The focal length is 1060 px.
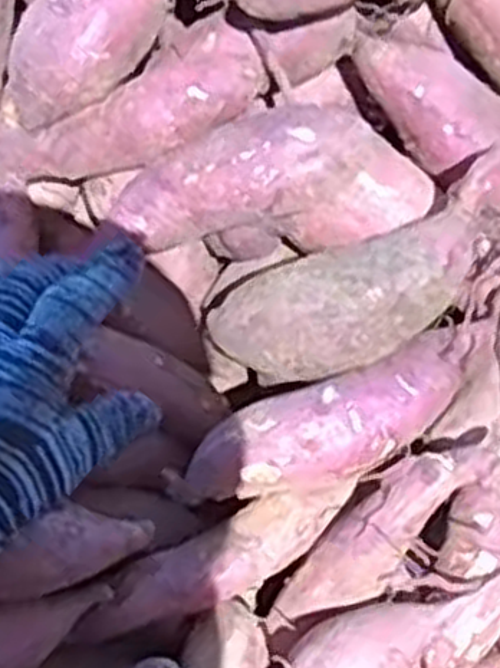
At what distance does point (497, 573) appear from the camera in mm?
551

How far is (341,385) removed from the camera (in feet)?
1.751

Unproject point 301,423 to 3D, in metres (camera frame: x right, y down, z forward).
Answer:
(0.025, 0.044, 0.523)

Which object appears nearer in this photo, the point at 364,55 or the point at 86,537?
the point at 86,537

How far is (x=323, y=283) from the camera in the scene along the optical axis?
0.532 metres

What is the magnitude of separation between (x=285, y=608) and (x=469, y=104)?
0.935 feet

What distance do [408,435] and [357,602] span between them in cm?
8.9

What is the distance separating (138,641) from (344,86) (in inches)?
12.89

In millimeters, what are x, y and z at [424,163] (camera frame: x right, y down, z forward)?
(96, -94, 590)

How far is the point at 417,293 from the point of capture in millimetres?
525

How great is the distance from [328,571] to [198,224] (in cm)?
18.9

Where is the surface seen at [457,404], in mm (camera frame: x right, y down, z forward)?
(112, 38, 566)

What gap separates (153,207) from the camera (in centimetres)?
54.9

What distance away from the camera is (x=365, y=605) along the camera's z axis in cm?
53.2

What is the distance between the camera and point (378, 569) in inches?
20.75

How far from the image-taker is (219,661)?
0.529 m

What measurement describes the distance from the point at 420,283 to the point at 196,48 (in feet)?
0.579

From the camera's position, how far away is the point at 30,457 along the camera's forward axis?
0.425 m

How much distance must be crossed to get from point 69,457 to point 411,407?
0.605ft
